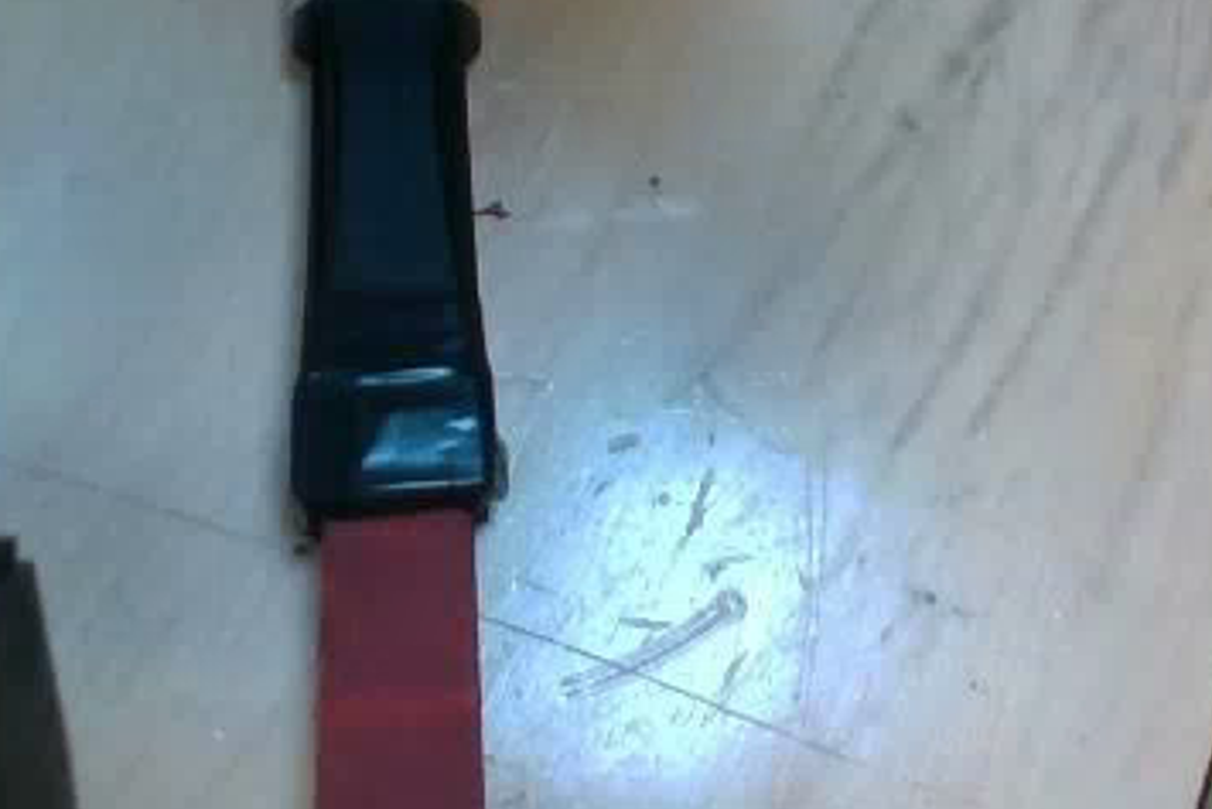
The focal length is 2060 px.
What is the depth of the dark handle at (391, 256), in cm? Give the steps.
Actual span ~ 2.1 cm
Edge pixels: (308, 256), (472, 256)
Apparent span = 472 - 308 = 164 px
Distance from the camera = focal length * actual span / apparent span = 2060 * 2.1 / 164 = 26.4 cm
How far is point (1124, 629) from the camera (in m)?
0.295
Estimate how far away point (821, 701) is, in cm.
28.6
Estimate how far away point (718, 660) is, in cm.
28.5
